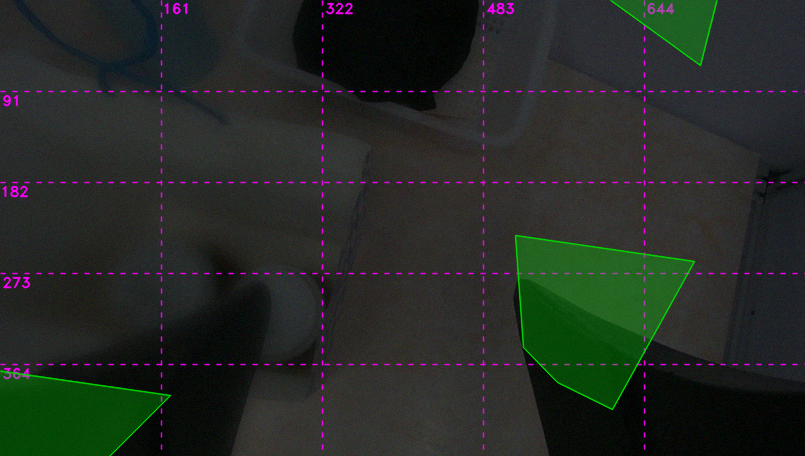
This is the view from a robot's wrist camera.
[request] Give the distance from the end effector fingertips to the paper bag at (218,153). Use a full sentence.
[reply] The paper bag at (218,153) lies roughly 21.7 centimetres from the fingertips.
